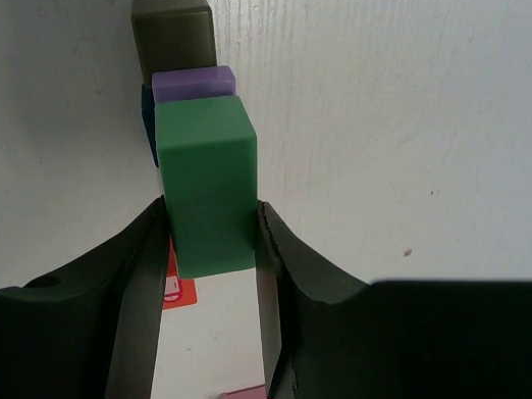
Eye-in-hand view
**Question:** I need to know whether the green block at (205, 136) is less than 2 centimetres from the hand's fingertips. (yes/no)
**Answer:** No

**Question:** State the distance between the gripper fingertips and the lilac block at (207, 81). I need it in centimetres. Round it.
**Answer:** 5 centimetres

